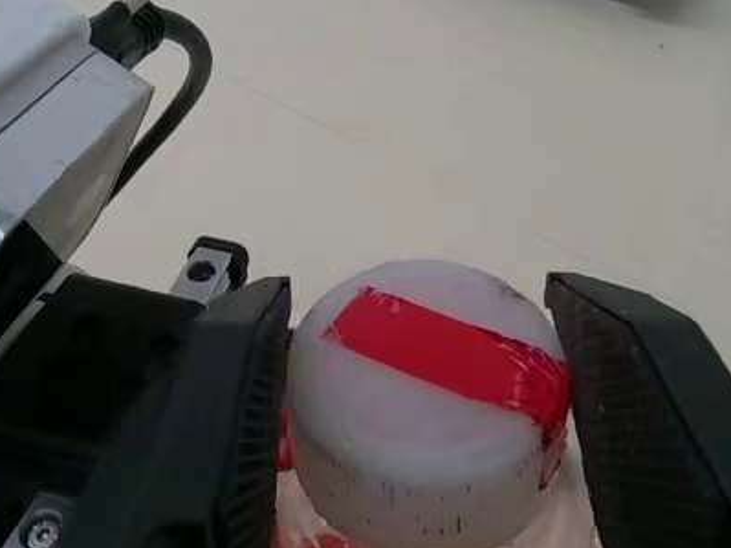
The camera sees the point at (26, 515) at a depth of 11.0 centimetres.
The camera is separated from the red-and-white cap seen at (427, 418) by 8.6 centimetres.
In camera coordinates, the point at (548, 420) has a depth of 8.6 centimetres.
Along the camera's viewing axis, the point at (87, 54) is 9.8 centimetres out.
